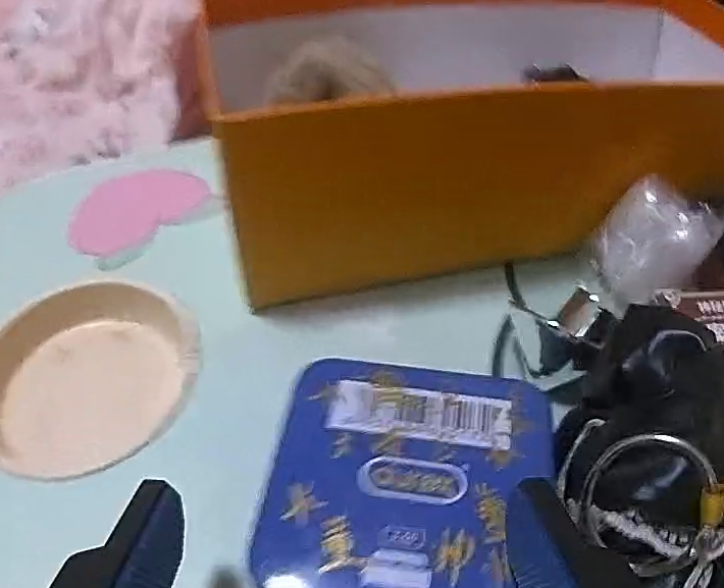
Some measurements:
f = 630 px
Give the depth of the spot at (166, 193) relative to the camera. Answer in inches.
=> 9.7
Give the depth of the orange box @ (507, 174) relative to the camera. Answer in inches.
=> 7.0
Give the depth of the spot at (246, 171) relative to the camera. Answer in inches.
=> 6.3
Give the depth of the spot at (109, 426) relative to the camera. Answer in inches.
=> 6.8
